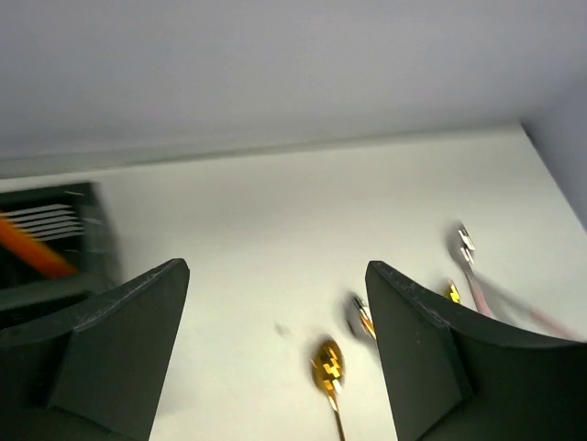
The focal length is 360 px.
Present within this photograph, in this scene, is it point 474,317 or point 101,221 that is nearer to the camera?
point 474,317

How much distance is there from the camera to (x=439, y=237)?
56.8 cm

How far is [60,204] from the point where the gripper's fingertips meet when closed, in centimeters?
26.4

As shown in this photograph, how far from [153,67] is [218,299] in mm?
275

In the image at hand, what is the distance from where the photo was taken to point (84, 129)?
44.1 cm

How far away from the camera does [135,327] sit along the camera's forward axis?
101mm

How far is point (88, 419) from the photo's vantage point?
78mm

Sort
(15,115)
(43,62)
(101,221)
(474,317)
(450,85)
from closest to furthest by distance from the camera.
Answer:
(474,317) → (101,221) → (43,62) → (15,115) → (450,85)

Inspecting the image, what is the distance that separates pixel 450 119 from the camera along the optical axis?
26.22 inches

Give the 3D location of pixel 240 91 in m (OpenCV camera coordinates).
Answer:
(-0.063, -0.173, 0.459)

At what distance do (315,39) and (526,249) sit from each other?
0.490 m

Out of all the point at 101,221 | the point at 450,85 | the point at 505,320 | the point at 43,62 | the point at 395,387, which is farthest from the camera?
the point at 450,85

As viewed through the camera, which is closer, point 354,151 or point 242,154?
point 242,154

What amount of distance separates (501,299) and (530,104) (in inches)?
16.30

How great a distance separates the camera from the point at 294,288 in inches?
18.54

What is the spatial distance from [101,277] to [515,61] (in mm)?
653

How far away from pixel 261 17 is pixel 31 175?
0.346m

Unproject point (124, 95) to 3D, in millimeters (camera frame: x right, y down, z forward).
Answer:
(-193, -152, 413)

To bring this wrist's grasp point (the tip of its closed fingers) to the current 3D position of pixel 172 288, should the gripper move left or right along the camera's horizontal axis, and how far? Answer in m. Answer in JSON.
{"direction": "left", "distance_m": 0.038}

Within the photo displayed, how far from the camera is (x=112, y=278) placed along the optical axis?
0.312 meters

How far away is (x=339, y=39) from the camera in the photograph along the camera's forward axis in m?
0.428

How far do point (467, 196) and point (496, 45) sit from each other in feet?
0.772

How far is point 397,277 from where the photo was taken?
0.118 m

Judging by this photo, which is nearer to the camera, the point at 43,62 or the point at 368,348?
the point at 43,62

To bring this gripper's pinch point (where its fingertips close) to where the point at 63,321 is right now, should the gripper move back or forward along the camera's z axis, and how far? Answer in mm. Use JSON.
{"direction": "back", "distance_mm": 67}

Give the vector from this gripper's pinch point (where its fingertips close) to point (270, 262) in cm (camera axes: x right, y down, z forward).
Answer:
(-2.1, 3.1, 32.8)

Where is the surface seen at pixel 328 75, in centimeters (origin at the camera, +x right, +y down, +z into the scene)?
(5.2, -20.0, 47.7)
